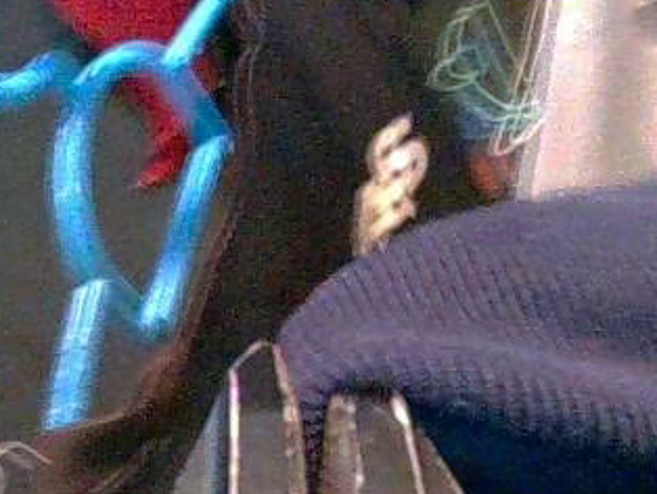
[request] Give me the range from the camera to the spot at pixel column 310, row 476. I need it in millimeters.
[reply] Looks like 84 mm.
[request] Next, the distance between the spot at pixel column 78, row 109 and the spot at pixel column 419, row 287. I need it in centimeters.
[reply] Around 13.1 cm.
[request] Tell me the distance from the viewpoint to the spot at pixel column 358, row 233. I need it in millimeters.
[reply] Looks like 321 mm.
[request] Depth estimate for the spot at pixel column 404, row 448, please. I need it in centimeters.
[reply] The depth is 8.0 cm.
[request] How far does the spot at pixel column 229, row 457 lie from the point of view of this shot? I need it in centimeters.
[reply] The depth is 7.9 cm.
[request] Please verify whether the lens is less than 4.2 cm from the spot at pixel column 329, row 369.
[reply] no
